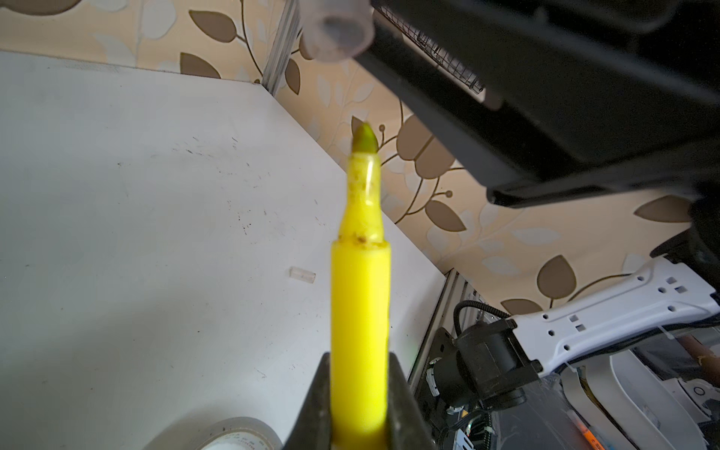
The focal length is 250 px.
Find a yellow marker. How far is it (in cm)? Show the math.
Position in the image: (361, 249)
Endpoints: (331, 286), (389, 286)
Span in pixels = 389 - 331 = 58 px
Physical span ~ 1.4 cm
Distance = focal length * physical span / span in pixels = 250 * 1.4 / 58 = 6.0 cm
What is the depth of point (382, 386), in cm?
6.4
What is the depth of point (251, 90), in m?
0.65
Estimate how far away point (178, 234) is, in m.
0.32
